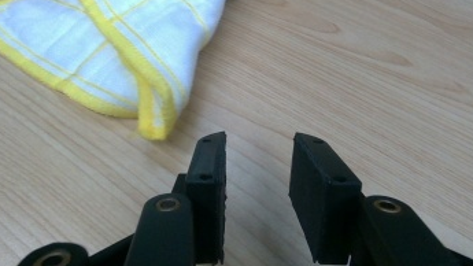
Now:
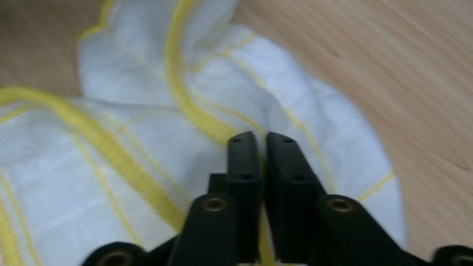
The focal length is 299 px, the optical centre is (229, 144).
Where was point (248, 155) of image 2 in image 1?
on the gripper
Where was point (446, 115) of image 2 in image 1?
out of view
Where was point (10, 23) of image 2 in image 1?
out of view
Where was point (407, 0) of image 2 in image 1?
out of view
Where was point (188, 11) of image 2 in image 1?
out of view
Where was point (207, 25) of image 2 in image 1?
out of view
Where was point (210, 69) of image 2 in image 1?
out of view
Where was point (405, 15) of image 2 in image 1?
out of view
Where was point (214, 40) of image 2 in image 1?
out of view
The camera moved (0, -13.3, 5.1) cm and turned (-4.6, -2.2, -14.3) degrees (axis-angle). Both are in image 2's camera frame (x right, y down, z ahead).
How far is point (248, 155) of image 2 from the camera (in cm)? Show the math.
Match in image 1: it moves with the camera, so can't triangulate
Estimated depth ≈ 9.1 cm
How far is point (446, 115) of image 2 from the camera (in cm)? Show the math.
Match in image 1: out of view, so can't triangulate
Estimated depth ≈ 18.2 cm
